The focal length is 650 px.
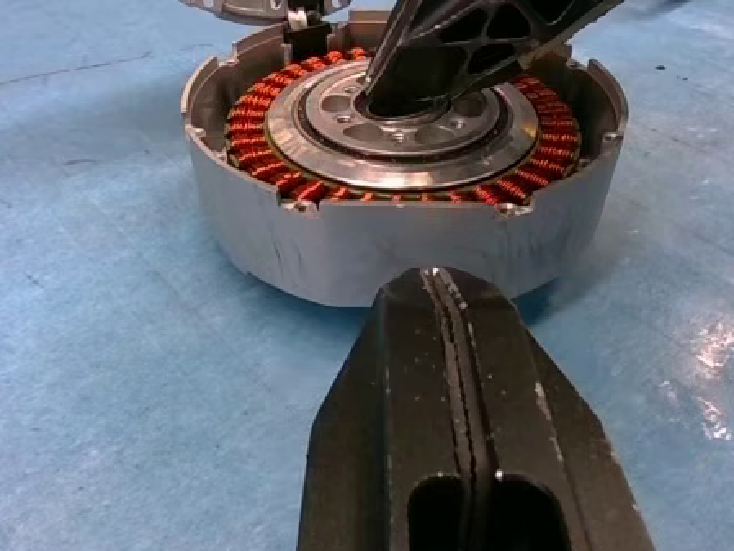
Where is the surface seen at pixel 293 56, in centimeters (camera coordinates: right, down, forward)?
(-1.9, -5.8, 16.7)

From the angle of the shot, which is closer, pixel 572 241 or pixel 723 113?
pixel 572 241

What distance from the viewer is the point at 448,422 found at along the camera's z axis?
0.07 meters

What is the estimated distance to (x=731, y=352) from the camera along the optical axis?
0.13 meters

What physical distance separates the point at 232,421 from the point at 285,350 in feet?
0.06

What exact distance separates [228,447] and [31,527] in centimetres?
3.1

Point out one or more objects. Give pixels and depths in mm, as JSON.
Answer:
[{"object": "motor housing", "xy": [262, 241], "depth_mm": 121}]

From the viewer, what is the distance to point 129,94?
0.654 ft

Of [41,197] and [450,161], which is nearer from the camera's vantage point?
[450,161]

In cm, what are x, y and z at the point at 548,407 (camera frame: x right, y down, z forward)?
(1.9, 1.4, 6.7)

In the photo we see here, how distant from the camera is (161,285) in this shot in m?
0.14

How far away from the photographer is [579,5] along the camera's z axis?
0.366 feet

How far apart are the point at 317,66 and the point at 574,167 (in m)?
0.07

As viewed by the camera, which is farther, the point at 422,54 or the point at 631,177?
the point at 631,177

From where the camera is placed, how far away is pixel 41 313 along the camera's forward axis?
13.3 centimetres

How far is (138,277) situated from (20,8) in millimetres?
169

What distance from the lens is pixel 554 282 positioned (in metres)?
0.14

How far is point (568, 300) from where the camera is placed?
0.463 feet
